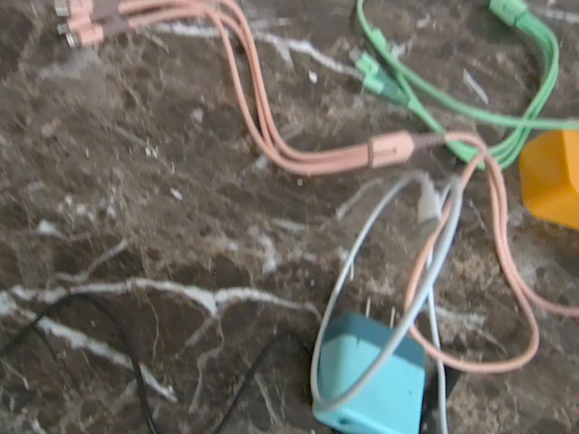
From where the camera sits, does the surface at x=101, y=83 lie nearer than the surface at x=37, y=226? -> No
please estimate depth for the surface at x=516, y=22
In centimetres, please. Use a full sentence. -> The depth at the surface at x=516, y=22 is 37.0 cm.
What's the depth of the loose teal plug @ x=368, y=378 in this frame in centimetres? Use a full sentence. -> The distance between the camera and the loose teal plug @ x=368, y=378 comes out to 19.4 cm.
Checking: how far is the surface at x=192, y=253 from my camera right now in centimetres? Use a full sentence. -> Measured from the camera, the surface at x=192, y=253 is 21.7 cm away.
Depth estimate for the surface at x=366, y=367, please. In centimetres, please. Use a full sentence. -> The surface at x=366, y=367 is at a depth of 19.9 cm.
